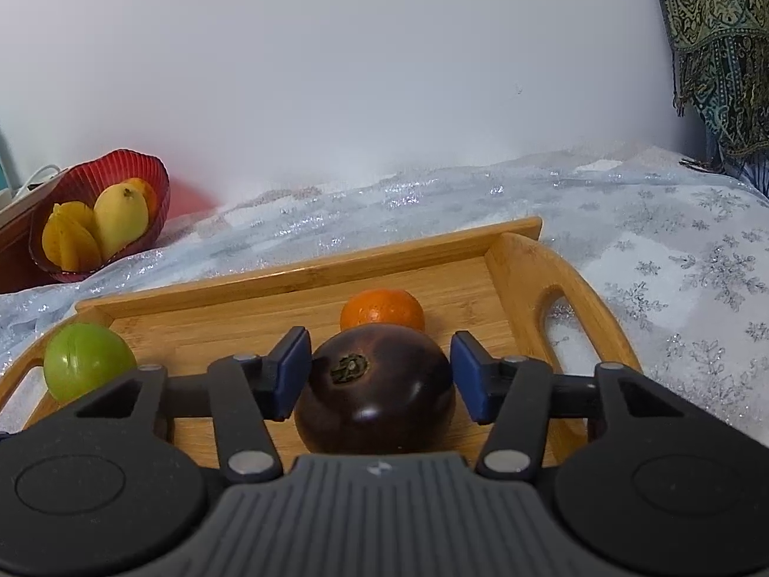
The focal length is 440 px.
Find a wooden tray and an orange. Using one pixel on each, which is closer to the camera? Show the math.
Wooden tray: pixel (492, 281), depth ~ 26.2 cm
Orange: pixel (378, 305), depth ~ 20.8 cm
Comparison: 20.8 < 26.2
Closer to the camera: orange
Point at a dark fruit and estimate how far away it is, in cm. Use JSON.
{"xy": [378, 393], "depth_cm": 12.6}
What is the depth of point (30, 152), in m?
0.613
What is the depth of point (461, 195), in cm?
43.0
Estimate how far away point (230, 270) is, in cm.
38.0
